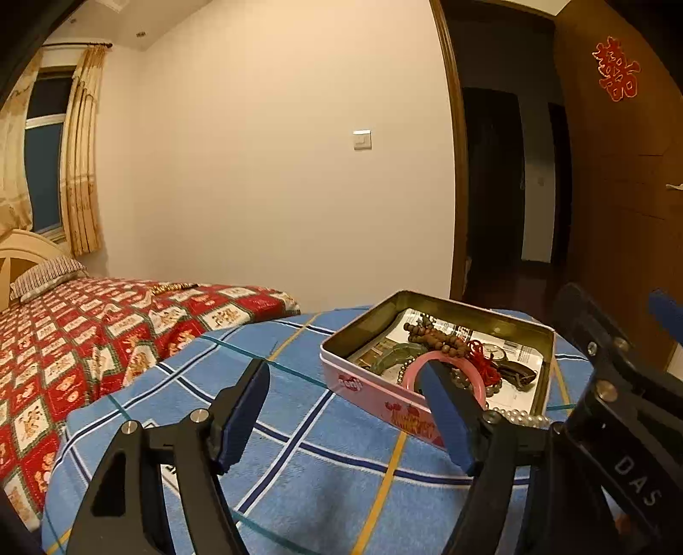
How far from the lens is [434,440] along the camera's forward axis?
16.7cm

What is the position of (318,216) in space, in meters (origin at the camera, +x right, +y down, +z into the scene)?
(-0.130, -0.393, 1.282)

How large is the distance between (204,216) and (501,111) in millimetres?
2933

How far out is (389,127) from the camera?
1.033 meters

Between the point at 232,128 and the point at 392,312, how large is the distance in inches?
58.03

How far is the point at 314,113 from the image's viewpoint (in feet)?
3.538

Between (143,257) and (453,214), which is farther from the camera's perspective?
(143,257)

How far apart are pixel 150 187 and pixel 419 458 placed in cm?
220.9

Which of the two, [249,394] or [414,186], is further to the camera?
[414,186]

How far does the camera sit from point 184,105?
1167 millimetres

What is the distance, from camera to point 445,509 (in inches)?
4.52

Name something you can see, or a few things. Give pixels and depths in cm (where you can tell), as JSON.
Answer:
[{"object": "red patterned bedspread", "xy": [86, 342]}, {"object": "gold chain", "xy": [173, 287]}, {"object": "red cord", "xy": [482, 358]}, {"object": "pink bangle", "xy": [409, 371]}, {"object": "open pink tin", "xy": [376, 390], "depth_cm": 19.1}, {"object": "blue checked towel", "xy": [299, 448], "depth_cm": 17.5}]

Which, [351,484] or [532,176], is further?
[532,176]

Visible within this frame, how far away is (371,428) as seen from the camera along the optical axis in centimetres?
19.3

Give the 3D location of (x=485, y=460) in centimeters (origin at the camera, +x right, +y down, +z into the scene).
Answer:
(3.9, 4.6, 5.4)

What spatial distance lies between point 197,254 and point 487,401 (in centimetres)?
180.0

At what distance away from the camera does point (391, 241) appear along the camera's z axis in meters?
1.247

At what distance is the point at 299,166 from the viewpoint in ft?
3.948
